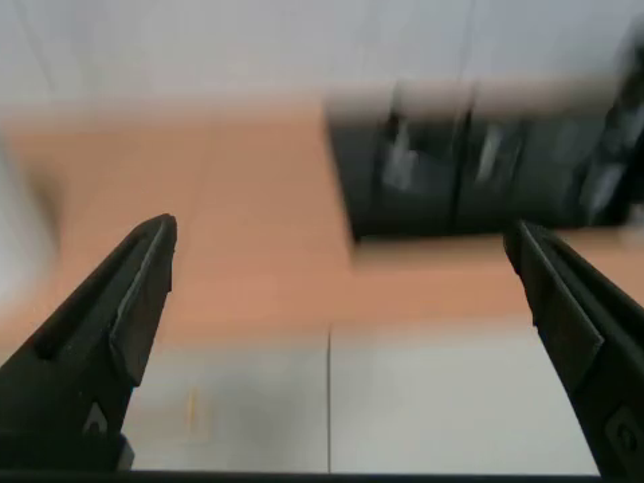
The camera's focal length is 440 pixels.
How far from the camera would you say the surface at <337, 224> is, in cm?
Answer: 51.8 cm
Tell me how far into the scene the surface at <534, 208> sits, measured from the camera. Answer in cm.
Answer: 55.0 cm
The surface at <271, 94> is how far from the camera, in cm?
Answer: 87.4 cm
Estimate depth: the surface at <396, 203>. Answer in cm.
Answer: 55.2 cm
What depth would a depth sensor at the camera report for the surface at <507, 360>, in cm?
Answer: 49.3 cm
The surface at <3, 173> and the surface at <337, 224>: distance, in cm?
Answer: 34.2 cm
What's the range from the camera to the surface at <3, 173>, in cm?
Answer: 40.6 cm
